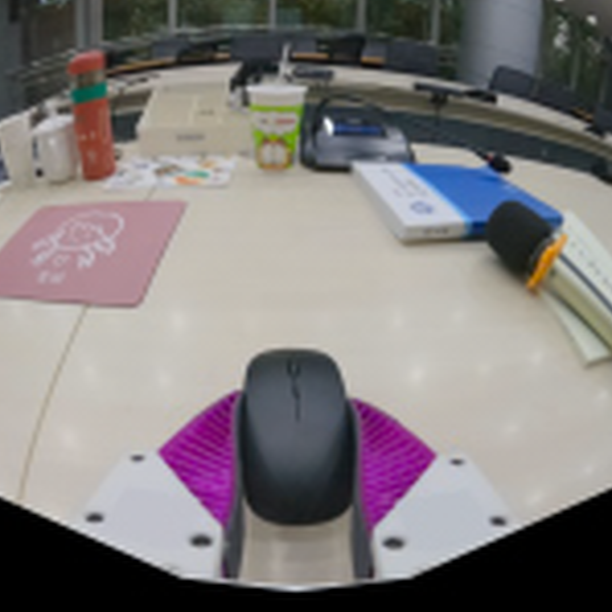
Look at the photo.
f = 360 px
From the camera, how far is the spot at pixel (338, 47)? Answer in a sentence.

The spot at pixel (338, 47) is at a depth of 225.7 centimeters.

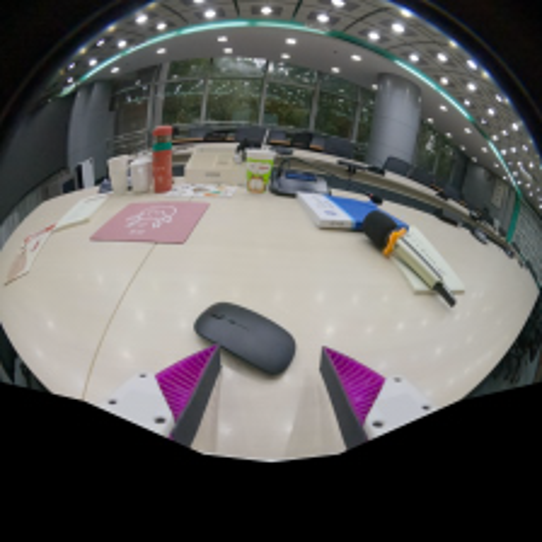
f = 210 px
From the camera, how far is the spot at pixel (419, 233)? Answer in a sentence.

The spot at pixel (419, 233) is at a depth of 52.9 centimeters.

